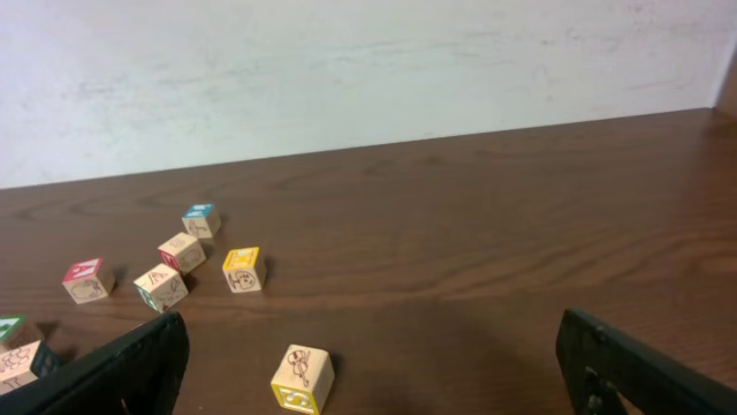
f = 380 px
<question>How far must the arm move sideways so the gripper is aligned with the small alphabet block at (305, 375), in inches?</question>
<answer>left by 1.5 inches</answer>
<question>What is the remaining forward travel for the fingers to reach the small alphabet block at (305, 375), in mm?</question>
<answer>103 millimetres</answer>
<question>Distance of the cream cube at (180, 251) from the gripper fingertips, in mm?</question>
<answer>333 millimetres</answer>
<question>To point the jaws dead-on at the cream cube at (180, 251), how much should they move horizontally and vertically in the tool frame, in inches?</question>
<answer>left by 7.3 inches, down by 4.9 inches</answer>
